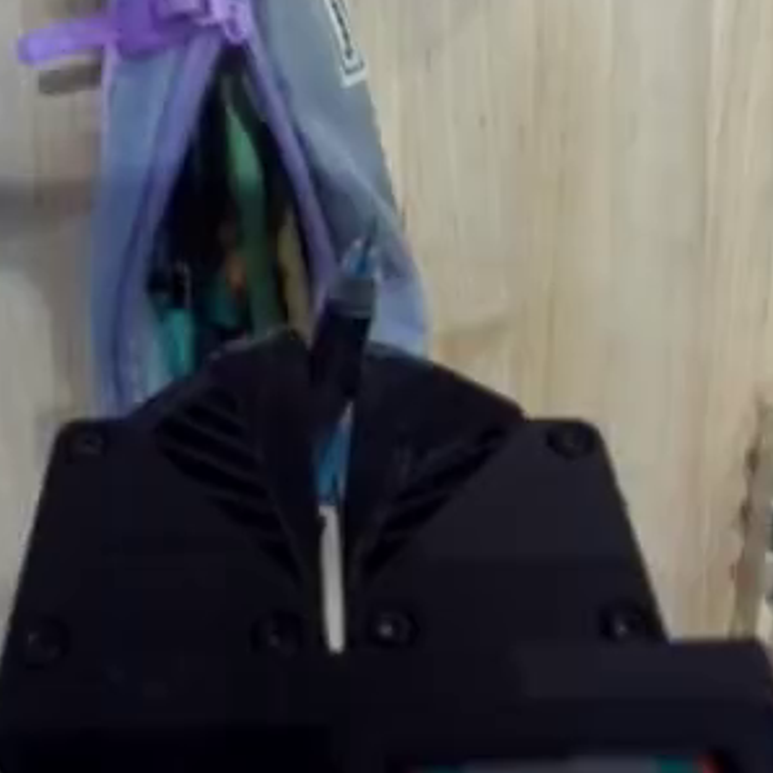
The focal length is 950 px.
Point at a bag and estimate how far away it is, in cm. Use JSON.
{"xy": [219, 32], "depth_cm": 24.8}
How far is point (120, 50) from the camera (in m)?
0.257
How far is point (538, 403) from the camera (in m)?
0.400
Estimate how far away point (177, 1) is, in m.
0.244
